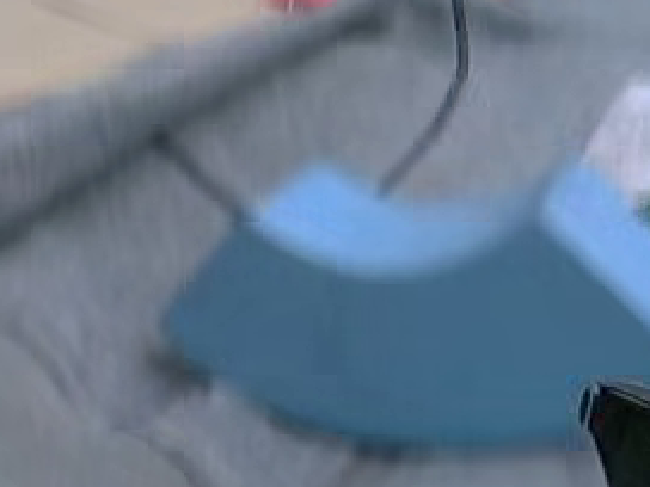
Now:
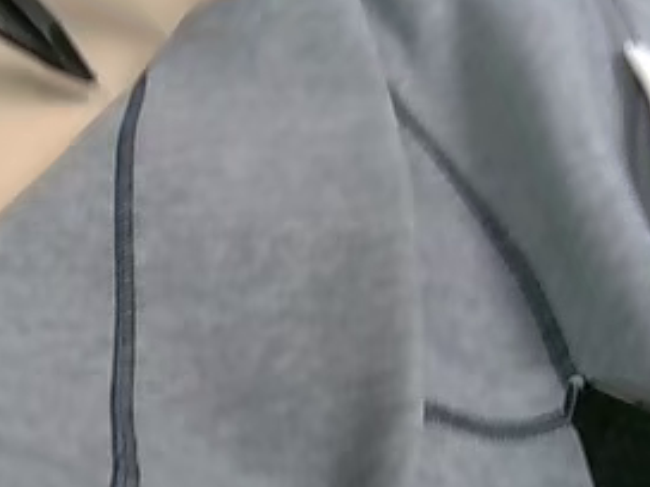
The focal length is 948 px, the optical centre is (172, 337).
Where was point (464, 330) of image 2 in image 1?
out of view
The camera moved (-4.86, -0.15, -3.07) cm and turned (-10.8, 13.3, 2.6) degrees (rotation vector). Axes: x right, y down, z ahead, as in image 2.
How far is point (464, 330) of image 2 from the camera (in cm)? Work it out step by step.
In image 1: out of view, so can't triangulate
Depth: about 25.6 cm
